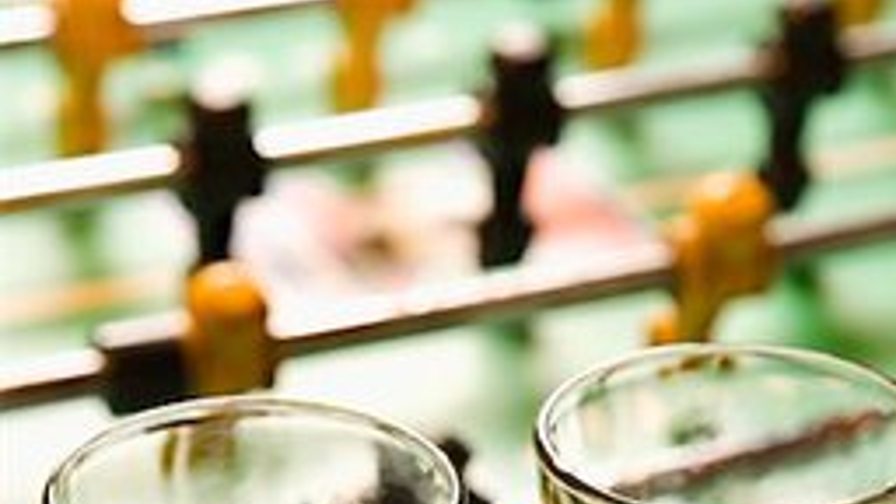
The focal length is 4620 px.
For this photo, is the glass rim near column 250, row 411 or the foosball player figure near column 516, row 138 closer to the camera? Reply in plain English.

The glass rim sits closer.

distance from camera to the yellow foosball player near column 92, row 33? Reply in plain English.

Roughly 1.75 metres.

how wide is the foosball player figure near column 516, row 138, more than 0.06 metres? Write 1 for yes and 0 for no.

0

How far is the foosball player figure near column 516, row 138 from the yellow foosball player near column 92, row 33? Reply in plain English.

That's roughly 0.20 metres.

